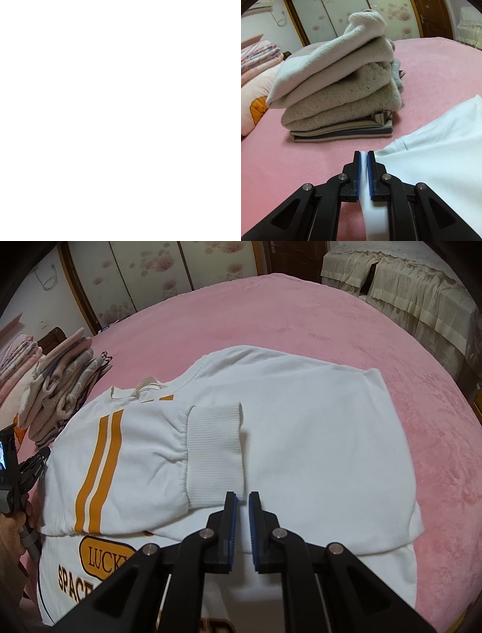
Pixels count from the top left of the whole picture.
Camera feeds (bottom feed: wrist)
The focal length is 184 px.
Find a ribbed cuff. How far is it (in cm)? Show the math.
Location: (215, 452)
Opposite edges: (212, 407), (216, 505)
Apparent size = sqrt((216 - 212)^2 + (505 - 407)^2) = 98 px
True size ≈ 7.6 cm
Distance from the camera = focal length * true size / apparent size = 184 * 7.6 / 98 = 14.3 cm
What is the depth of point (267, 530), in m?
0.082
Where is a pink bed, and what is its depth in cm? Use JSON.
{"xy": [302, 323], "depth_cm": 25.5}
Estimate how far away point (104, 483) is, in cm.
14.3
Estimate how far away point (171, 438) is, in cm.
14.8
